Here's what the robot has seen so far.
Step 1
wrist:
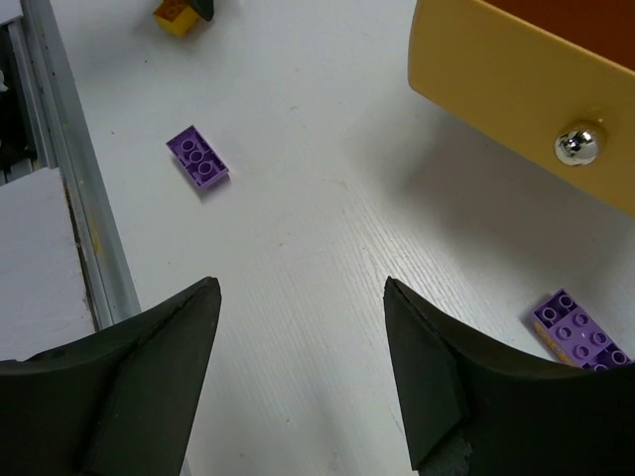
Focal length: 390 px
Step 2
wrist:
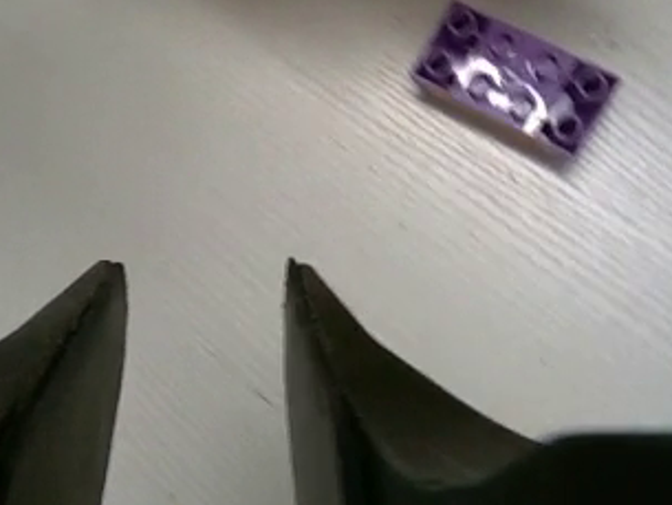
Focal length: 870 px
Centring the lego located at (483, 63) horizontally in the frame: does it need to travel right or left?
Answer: left
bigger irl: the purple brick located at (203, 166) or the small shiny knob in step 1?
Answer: purple brick
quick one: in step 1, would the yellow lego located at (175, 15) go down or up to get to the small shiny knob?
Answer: down
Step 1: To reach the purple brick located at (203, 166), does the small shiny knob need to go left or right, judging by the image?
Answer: left
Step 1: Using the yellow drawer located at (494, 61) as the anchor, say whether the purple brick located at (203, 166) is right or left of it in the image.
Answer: left
